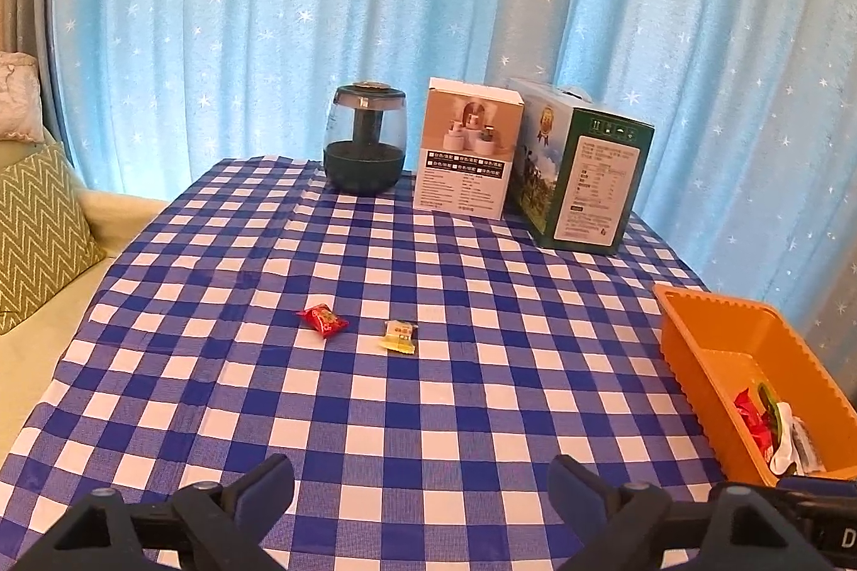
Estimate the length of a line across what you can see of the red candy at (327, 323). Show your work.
Physical size ≈ 3.8 cm
Edge pixels: (308, 307), (339, 333)
Size in the image = √((339 - 308)² + (333 - 307)²) = 40 px
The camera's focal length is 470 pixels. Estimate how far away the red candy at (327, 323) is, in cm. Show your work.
Distance = focal length × physical size / size in the image = 470 × 3.8 / 40 = 44.6 cm
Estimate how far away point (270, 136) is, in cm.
97.9
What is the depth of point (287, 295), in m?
0.467
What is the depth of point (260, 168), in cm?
74.8
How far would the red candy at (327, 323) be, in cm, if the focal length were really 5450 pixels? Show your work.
Distance = focal length × physical size / size in the image = 5450 × 3.8 / 40 = 517.8 cm
